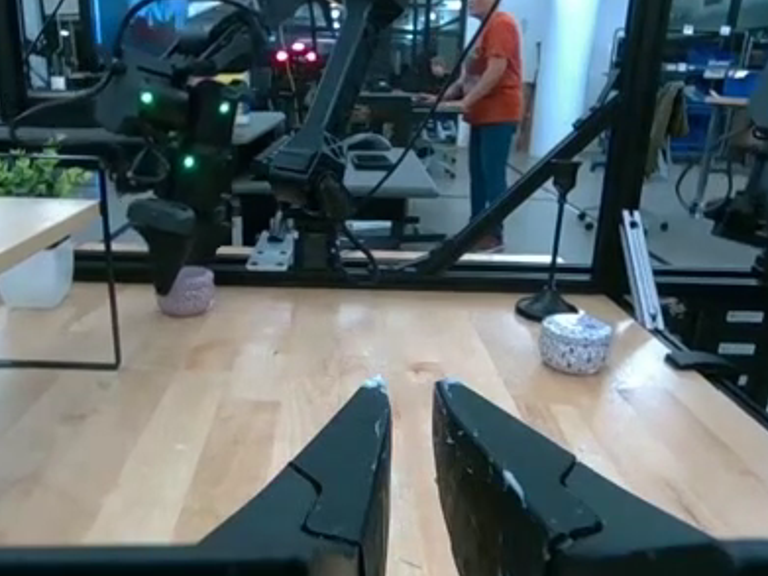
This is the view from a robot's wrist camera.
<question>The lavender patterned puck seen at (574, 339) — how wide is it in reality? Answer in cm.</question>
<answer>Somewhere near 5.8cm.</answer>
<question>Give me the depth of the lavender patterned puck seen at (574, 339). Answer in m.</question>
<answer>0.561m, roughly.</answer>
